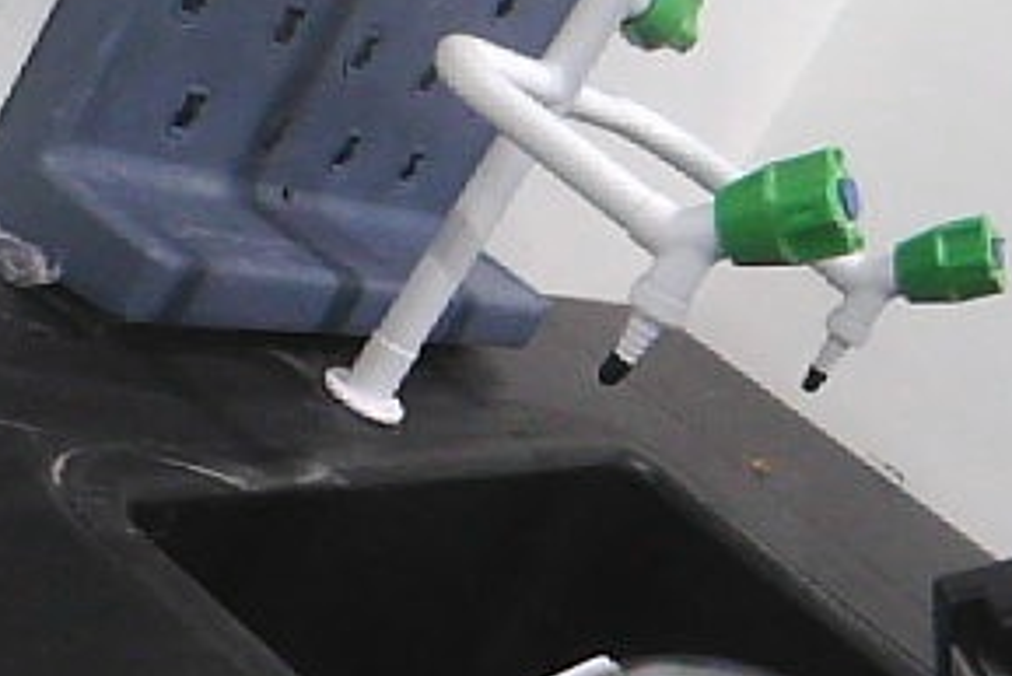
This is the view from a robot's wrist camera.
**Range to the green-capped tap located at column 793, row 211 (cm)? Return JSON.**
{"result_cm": 64.9}

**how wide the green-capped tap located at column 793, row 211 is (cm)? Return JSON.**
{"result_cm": 5.4}

